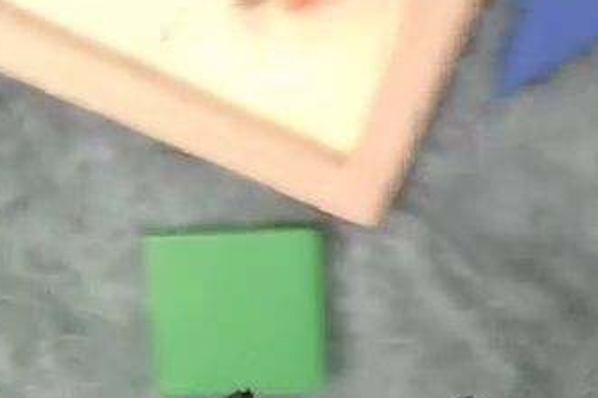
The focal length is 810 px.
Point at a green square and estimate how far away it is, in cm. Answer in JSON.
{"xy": [236, 314], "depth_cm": 17.4}
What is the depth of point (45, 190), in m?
0.17
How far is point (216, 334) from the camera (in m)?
0.17
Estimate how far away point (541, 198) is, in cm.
17.6
